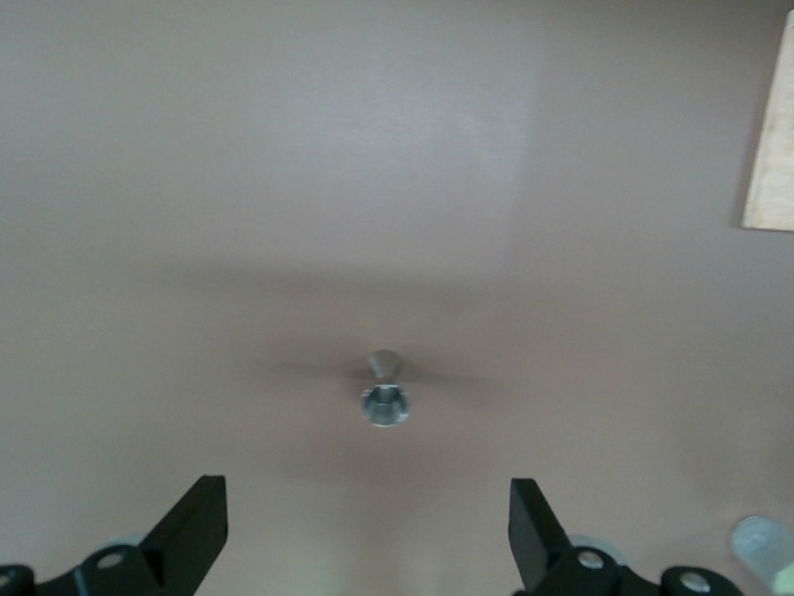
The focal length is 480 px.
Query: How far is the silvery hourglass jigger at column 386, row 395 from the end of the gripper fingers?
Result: 0.341 m
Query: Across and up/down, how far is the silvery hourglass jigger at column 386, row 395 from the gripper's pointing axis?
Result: left 0.006 m, down 0.064 m
